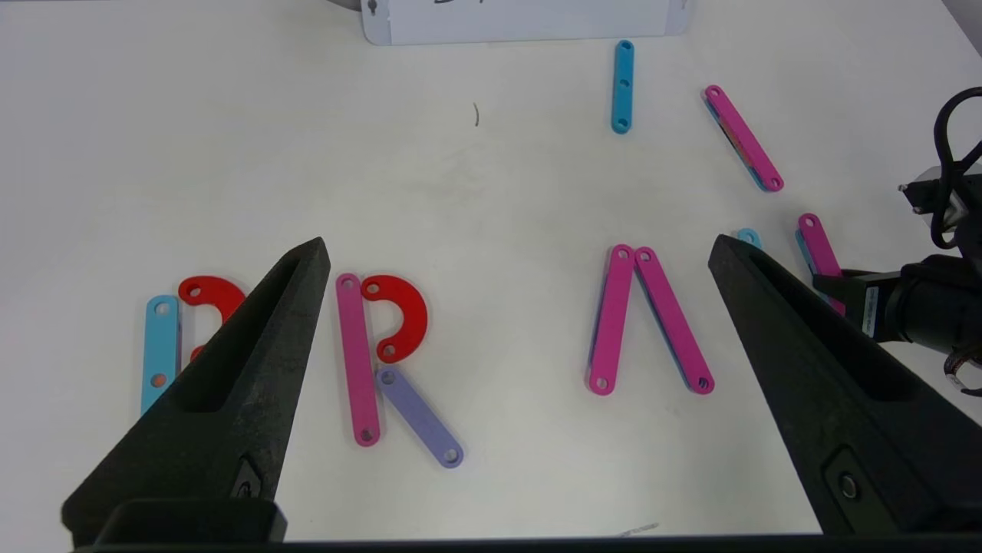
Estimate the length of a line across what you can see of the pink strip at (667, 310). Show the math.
Actual size ≈ 13.2 cm
Edge pixels: (639, 248), (706, 393)
Apparent size = √((706 − 639)² + (393 − 248)²) = 160 px
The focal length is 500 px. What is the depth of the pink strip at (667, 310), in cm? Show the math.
Depth = focal length × actual size / apparent size = 500 × 13.2 / 160 = 41.2 cm
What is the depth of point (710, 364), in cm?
41.2
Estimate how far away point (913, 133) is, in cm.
56.9
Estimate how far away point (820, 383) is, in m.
0.084
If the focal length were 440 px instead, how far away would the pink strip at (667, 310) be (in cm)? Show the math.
Depth = focal length × actual size / apparent size = 440 × 13.2 / 160 = 36.3 cm
